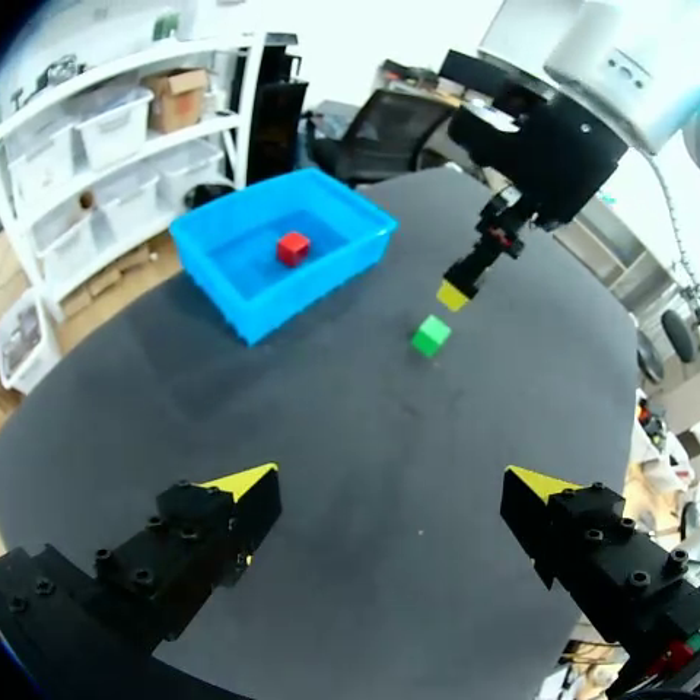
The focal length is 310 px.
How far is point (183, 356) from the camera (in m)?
0.261
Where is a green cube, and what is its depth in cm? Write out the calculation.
Pixel: (433, 331)
Opposite edges: (419, 351), (442, 321)
Apparent size = sqrt((442 - 419)^2 + (351 - 321)^2) = 38 px
Real size ≈ 4.4 cm
Distance = focal length * real size / apparent size = 310 * 4.4 / 38 = 35.9 cm
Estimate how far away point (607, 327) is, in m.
0.572
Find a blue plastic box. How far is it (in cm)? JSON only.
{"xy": [226, 239], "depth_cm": 34.0}
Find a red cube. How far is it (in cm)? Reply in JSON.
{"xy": [295, 244], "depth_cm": 34.3}
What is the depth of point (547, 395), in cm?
39.6
